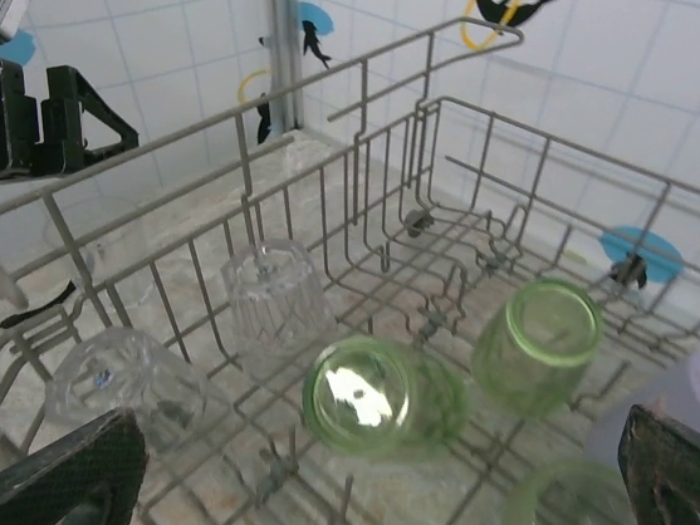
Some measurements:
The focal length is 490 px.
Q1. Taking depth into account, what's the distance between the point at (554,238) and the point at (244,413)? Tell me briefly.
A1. Roughly 42.3 cm.

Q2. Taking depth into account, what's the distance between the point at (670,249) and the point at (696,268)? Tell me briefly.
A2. Roughly 5.3 cm.

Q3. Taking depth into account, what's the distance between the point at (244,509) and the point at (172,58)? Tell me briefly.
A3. Roughly 56.2 cm.

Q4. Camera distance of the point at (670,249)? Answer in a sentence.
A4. It's about 50.8 cm away.

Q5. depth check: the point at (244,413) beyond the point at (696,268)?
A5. no

